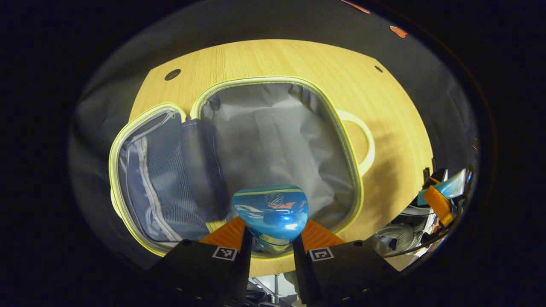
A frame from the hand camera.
Query: Would the open suitcase at (273, 128) be farther from the viewpoint than the blue bottle at (270, 209)?
A. Yes
B. No
Result: A
Query: Which one is deeper in the image, point (278, 106) or point (323, 94)?
A. point (323, 94)
B. point (278, 106)
Result: B
Query: Is point (176, 116) more remote from the camera than point (248, 107)?
A. No
B. Yes
Result: A
Query: Looking at this photo, what's the depth of point (191, 98)?
A. 530 mm
B. 247 mm
Result: B
Query: How far from the camera would you say point (206, 80) is?
A. 136 mm
B. 37 mm
C. 71 mm
D. 259 mm
Result: D
Query: If you stretched a string from point (176, 116) straight to point (248, 107), how long would it be?
A. 138 mm
B. 292 mm
C. 65 mm
Result: A
